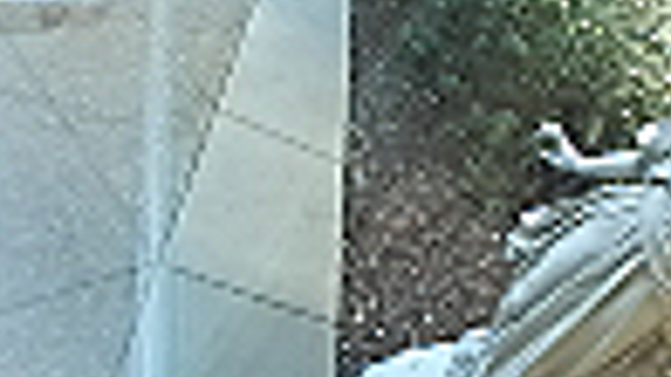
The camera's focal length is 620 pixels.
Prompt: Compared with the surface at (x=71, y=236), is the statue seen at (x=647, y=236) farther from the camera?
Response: No.

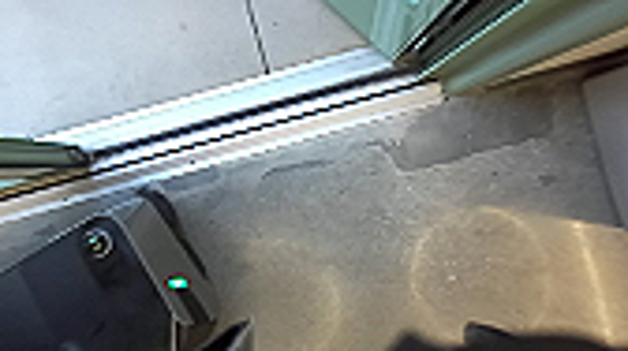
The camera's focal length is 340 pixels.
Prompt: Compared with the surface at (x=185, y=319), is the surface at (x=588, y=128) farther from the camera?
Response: Yes.

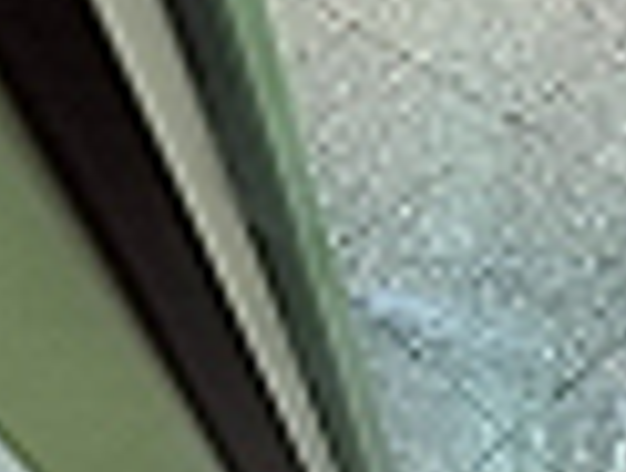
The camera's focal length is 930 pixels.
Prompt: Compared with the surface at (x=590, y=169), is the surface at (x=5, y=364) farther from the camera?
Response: No.

